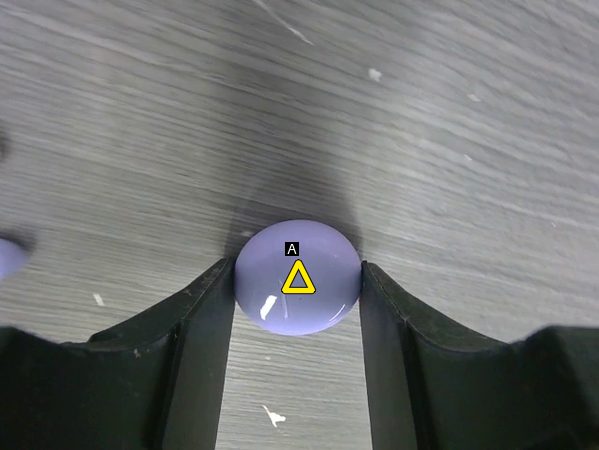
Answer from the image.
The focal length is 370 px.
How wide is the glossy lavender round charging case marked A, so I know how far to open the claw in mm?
46
